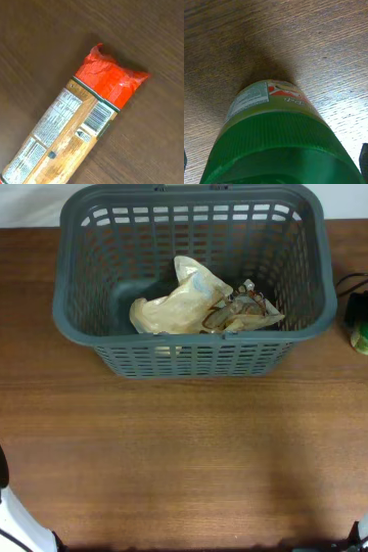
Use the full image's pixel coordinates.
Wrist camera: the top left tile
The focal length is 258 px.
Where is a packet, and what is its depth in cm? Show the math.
Location: (65, 141)
Edges: (37, 123), (84, 158)
Size in the image = sqrt((84 - 37)^2 + (158 - 123)^2) = 59 px
True size ≈ 8.3 cm
Depth = focal length * true size / size in the image = 258 * 8.3 / 59 = 36.3 cm
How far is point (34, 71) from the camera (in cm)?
39.8
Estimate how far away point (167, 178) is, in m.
0.365
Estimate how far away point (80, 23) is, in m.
0.388
